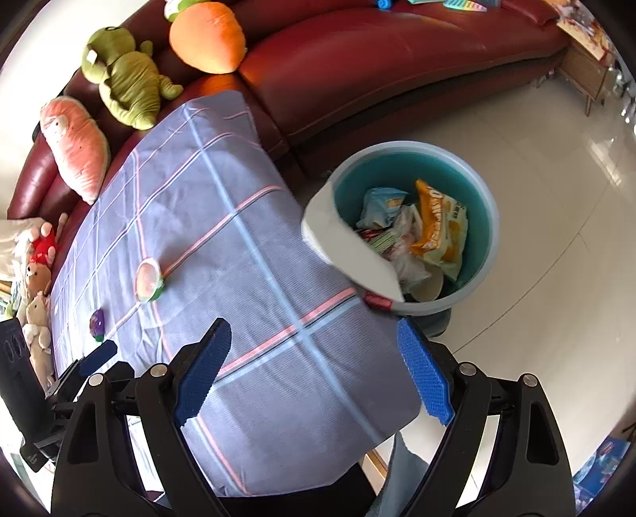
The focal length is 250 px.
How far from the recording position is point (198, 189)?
0.999 ft

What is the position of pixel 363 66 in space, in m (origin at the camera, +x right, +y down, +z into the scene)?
(0.114, -0.443, 0.435)

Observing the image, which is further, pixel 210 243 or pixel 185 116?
pixel 185 116

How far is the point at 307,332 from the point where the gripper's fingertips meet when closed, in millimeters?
80

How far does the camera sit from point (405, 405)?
17.9 cm

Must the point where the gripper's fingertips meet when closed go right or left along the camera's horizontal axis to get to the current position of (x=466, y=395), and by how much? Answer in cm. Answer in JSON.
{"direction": "right", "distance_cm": 4.6}

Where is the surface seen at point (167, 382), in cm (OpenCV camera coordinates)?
(-4.9, 4.2, 6.3)

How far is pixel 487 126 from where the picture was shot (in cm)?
71.0

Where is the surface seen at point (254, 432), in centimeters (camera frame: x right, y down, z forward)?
(-5.8, 16.9, 18.6)

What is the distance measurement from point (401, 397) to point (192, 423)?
22.8cm

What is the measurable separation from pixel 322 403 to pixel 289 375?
0.038 meters

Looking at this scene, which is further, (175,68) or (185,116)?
(175,68)

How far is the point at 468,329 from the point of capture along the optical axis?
0.568 meters

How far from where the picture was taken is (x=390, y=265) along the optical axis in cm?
30.3

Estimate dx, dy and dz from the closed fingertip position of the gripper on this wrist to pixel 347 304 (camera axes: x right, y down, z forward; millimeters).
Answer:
(26, 4, 74)

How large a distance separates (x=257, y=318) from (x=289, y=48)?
0.724 metres

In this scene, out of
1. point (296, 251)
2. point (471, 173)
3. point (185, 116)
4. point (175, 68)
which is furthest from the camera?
point (175, 68)

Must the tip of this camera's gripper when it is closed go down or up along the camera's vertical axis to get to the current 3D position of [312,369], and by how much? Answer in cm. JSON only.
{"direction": "down", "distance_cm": 5.9}

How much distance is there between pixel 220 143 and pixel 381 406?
15.34 inches

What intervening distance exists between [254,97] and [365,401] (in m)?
0.626

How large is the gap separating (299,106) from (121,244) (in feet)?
1.498

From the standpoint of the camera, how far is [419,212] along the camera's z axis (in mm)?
342

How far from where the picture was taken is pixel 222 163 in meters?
0.304

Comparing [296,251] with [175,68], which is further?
[175,68]

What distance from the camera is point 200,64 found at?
56.9cm

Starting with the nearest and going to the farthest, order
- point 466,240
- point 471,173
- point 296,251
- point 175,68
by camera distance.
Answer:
point 296,251, point 471,173, point 466,240, point 175,68

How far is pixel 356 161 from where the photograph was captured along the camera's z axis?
0.315 meters
